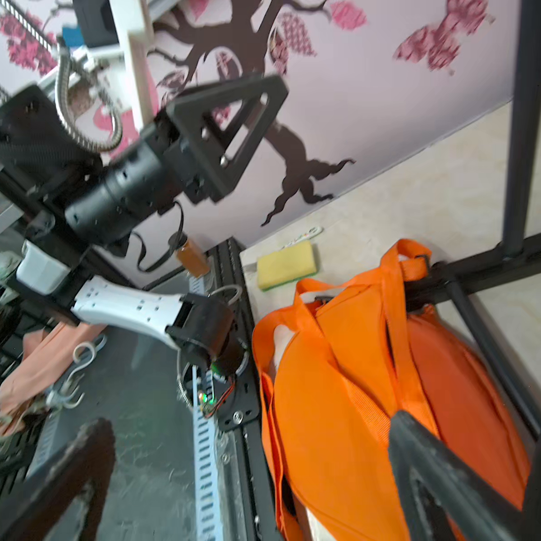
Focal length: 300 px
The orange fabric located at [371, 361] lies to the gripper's right.
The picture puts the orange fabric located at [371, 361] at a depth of 0.374 m.
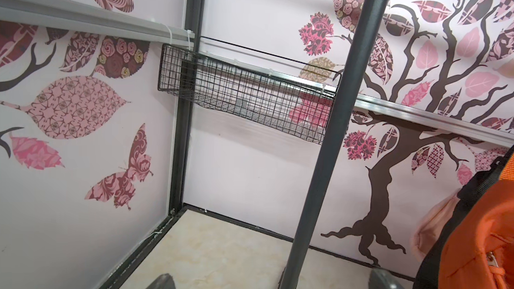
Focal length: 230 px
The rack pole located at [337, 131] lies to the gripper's right.
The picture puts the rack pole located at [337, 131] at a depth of 0.253 m.
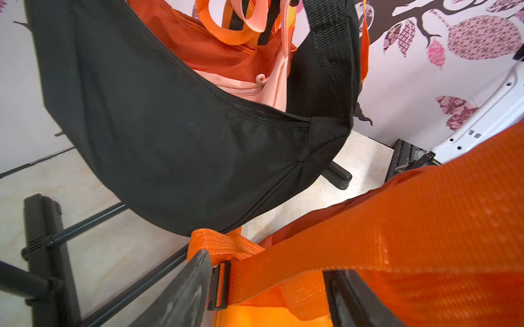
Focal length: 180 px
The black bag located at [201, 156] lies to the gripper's left.
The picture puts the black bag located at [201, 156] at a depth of 0.202 m.
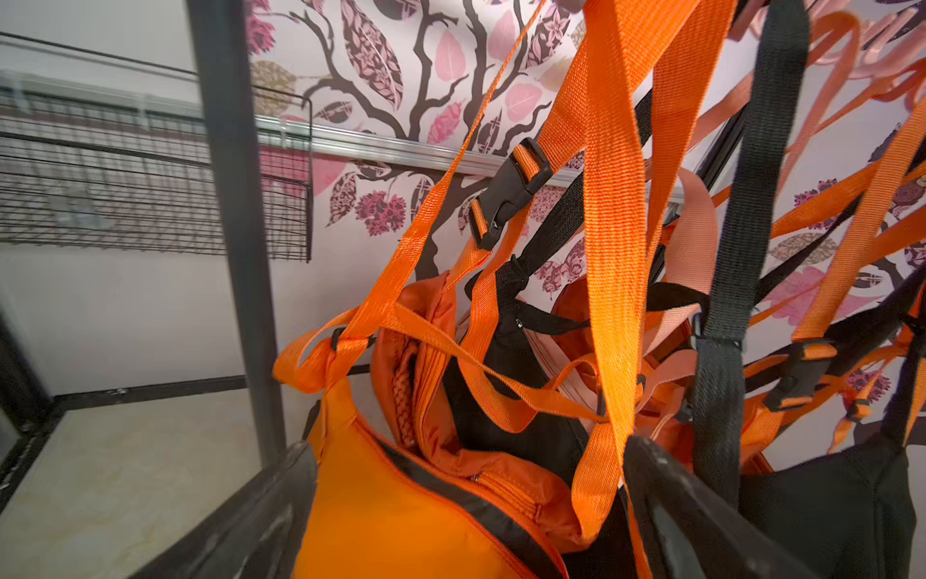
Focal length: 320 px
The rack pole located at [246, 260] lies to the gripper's left.
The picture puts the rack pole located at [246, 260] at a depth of 0.152 m.
